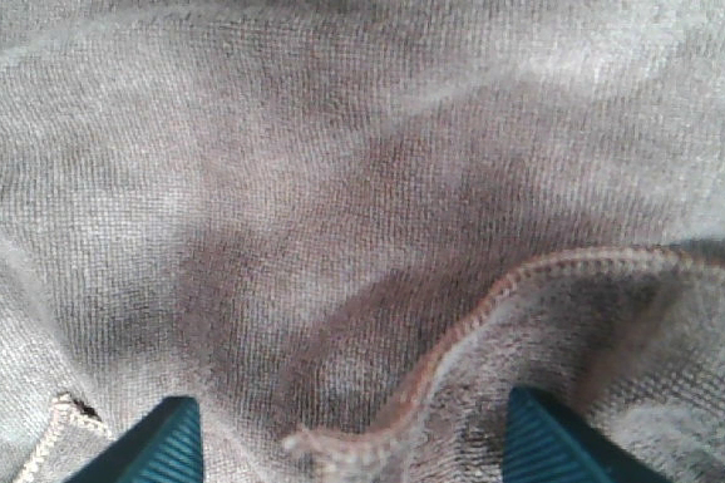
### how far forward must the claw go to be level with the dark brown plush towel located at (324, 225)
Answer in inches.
1.4

